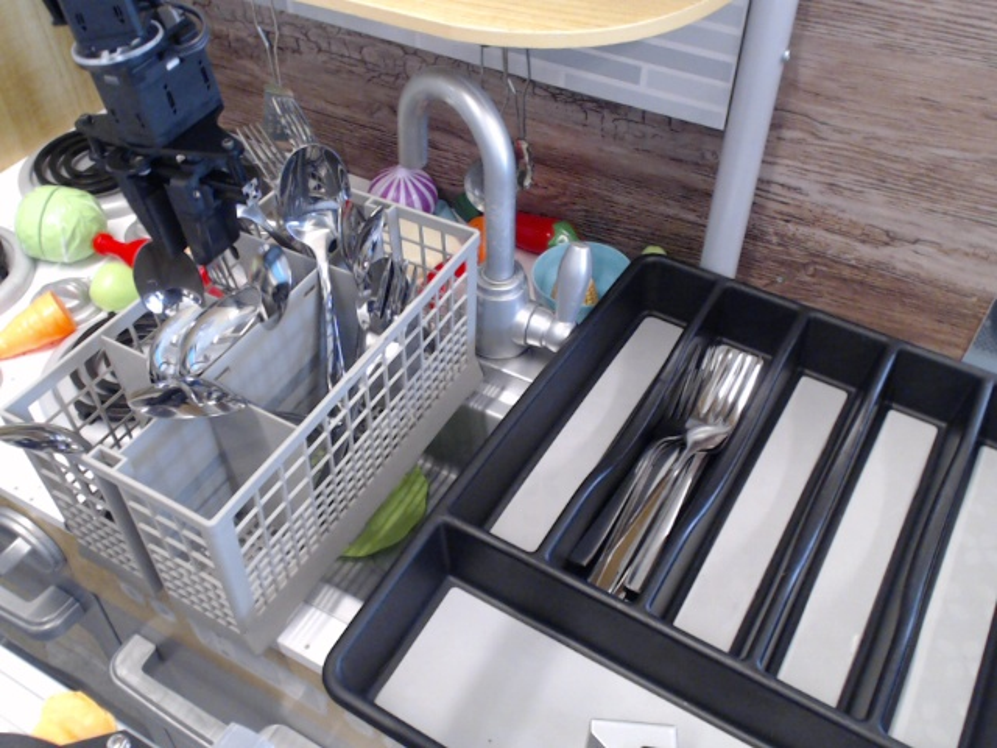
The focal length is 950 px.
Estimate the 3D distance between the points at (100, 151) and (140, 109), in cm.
6.7
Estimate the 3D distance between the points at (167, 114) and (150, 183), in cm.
4.7
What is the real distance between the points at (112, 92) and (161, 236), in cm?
8.1
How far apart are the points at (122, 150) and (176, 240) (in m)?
0.05
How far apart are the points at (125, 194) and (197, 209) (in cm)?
4.7
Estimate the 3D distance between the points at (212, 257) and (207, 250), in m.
0.006
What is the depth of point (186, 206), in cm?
45.0
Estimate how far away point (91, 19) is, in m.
0.40
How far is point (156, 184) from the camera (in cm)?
46.6
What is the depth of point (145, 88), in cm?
41.8
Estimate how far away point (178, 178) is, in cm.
44.2
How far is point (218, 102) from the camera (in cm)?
45.9
